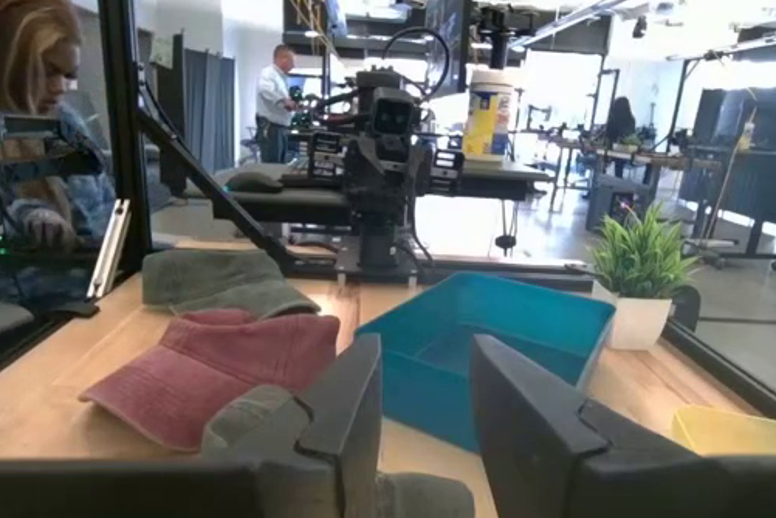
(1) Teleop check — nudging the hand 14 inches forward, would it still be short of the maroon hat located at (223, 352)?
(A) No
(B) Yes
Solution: A
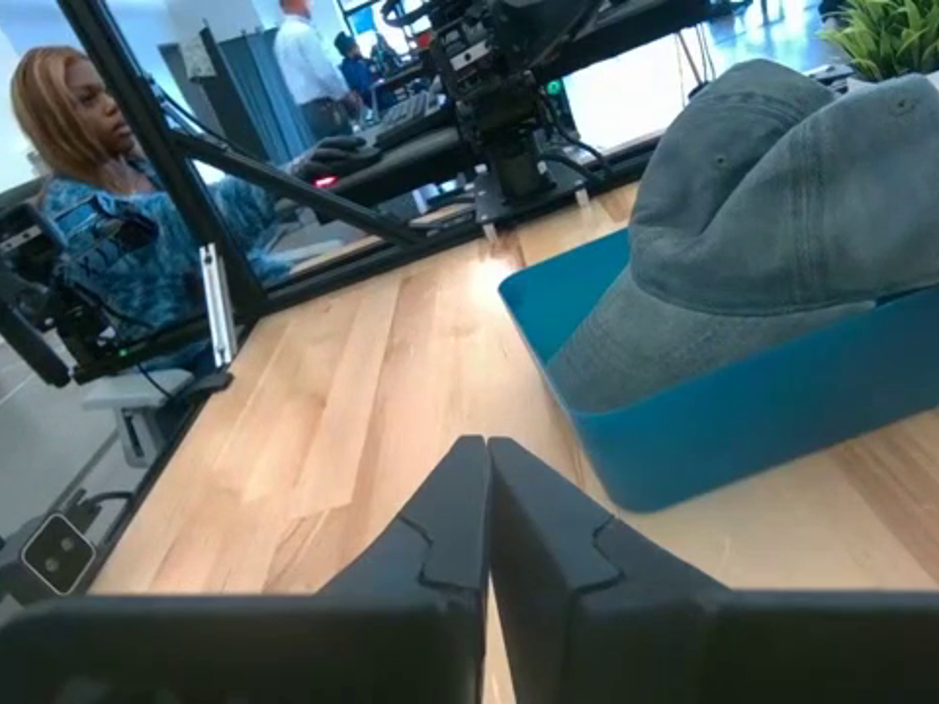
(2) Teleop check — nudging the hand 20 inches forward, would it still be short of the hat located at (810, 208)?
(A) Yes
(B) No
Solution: B
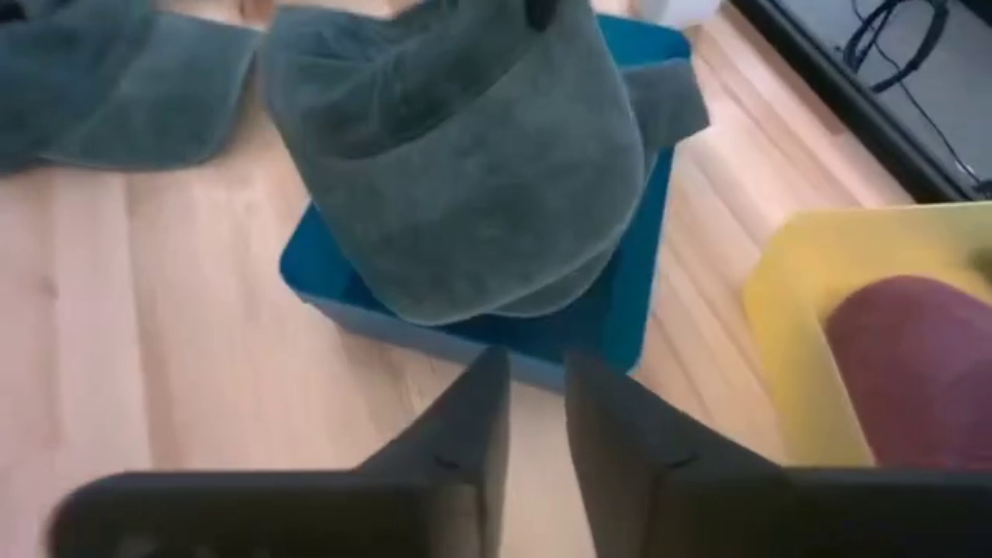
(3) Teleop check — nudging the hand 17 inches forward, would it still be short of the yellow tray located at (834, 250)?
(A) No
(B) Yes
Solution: A
